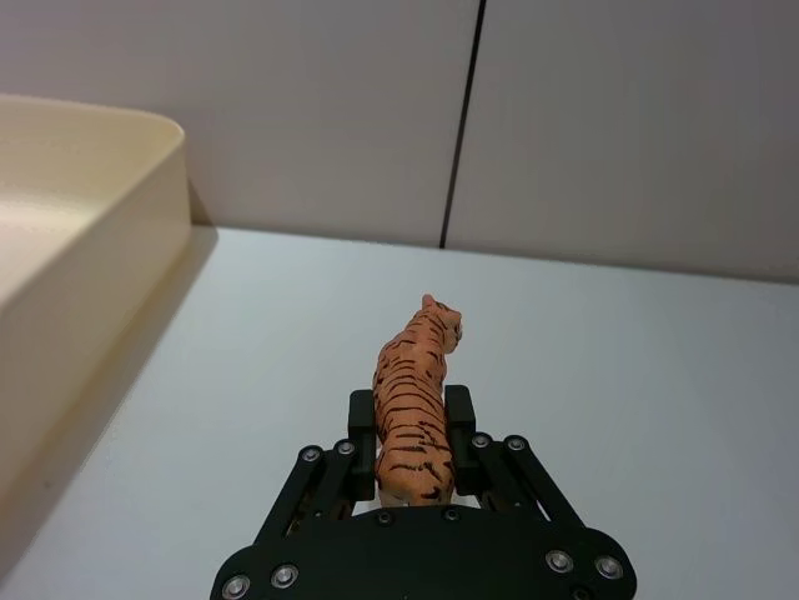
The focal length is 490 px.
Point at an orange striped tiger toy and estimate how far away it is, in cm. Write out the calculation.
Location: (420, 400)
Endpoints: (374, 398), (444, 401)
Size in the image = sqrt((444 - 374)^2 + (401 - 398)^2) = 70 px
True size ≈ 2.3 cm
Depth = focal length * true size / size in the image = 490 * 2.3 / 70 = 16.1 cm
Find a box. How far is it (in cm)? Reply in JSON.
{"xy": [111, 251], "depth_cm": 23.2}
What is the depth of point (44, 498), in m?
0.196
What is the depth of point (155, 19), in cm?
29.5
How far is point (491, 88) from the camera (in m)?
0.315
